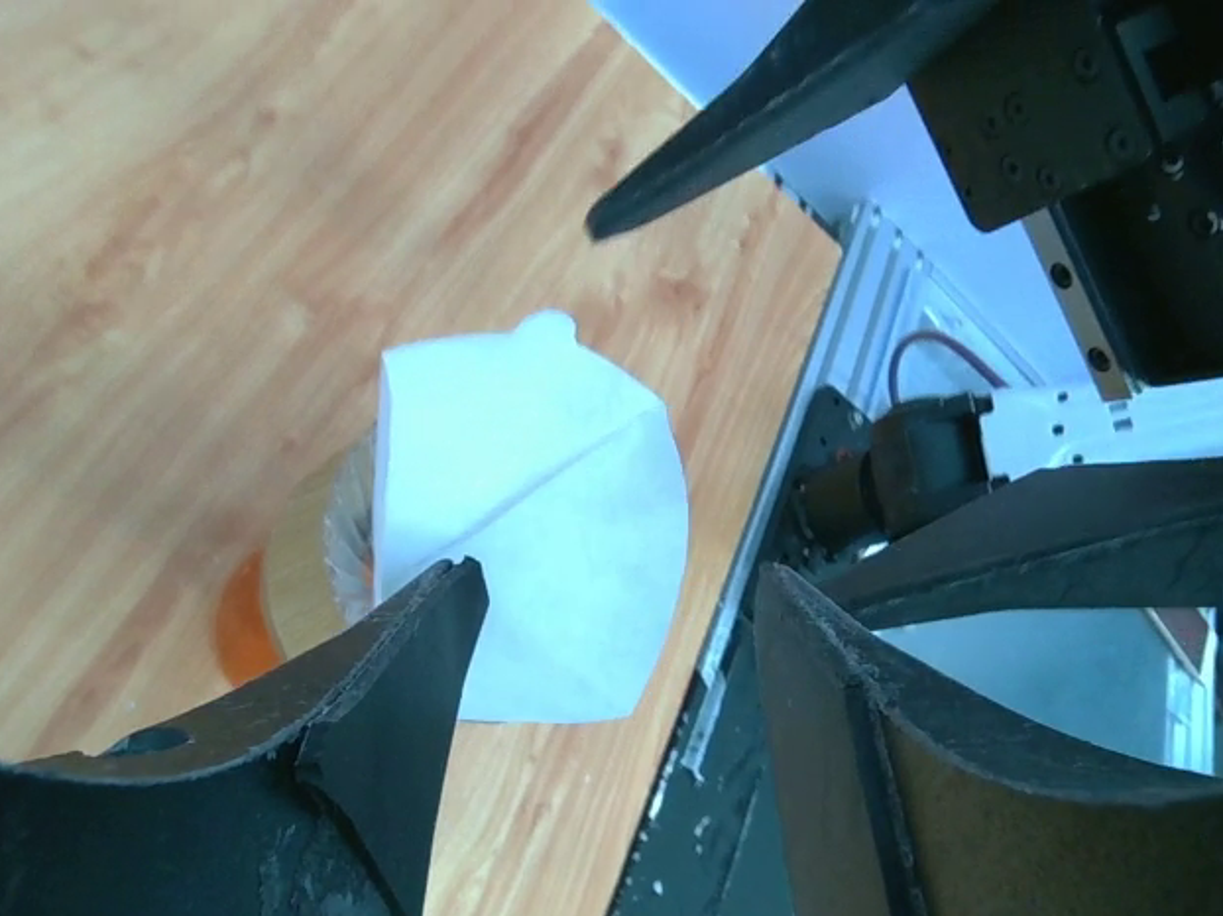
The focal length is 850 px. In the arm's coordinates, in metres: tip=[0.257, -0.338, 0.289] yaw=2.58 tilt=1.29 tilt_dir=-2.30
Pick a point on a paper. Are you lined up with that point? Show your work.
Paper: at (529, 466)
Spot straight below the gripper: (276, 705)
Gap right in the picture ≈ 0.012 m
Gap up in the picture ≈ 0.043 m
Picture right, in the arm's axes = (cos(yaw), sin(yaw)) = (cos(2.58), sin(2.58)) = (-0.846, 0.533)
Picture up, in the arm's axes = (-sin(yaw), cos(yaw)) = (-0.533, -0.846)
Move = gap right * picture right + gap up * picture up = 0.012 * (-0.846, 0.533) + 0.043 * (-0.533, -0.846) = (-0.033, -0.030) m
New position = tip + move = (0.257, -0.338) + (-0.033, -0.030) = (0.224, -0.368) m
Distance to move = sqrt((-0.033)^2 + (-0.030)^2) = 0.045 m
Lined up (within 0.02 m)? 0.045 >= 0.02, so no
